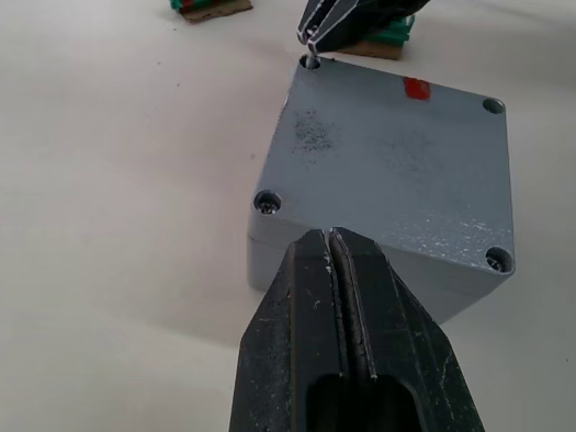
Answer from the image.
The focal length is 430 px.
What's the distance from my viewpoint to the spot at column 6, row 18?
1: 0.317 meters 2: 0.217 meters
2

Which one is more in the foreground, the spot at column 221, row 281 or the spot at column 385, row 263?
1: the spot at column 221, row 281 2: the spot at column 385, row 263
2

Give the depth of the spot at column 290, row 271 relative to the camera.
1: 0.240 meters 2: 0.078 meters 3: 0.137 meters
2

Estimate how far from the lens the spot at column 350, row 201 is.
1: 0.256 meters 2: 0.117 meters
2

